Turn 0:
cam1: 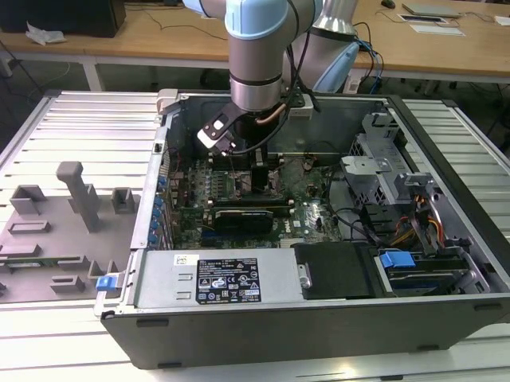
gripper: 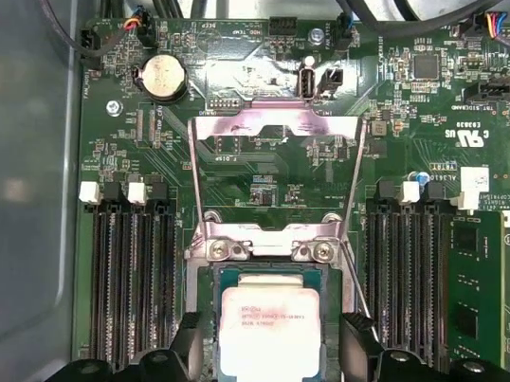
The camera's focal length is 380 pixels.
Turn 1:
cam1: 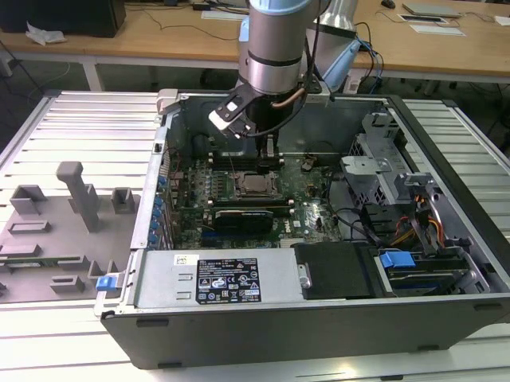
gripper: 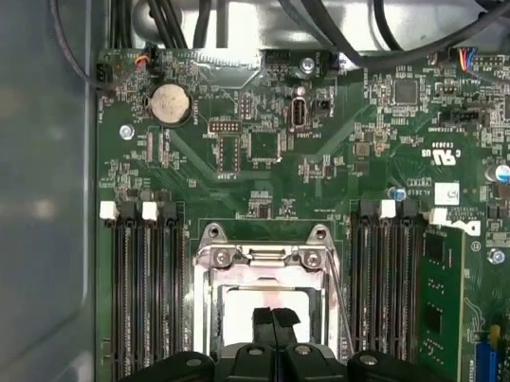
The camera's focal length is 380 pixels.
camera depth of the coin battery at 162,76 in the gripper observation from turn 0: 0.17 metres
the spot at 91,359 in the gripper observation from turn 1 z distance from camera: 0.20 metres
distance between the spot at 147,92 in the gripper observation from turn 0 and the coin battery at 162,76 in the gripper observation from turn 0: 0.01 metres
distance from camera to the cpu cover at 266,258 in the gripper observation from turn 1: 0.19 metres
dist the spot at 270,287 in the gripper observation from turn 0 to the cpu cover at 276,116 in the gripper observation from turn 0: 0.08 metres
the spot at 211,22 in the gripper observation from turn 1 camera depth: 0.21 metres
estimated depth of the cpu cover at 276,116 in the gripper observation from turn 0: 0.17 metres
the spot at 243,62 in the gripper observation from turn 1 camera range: 0.20 metres
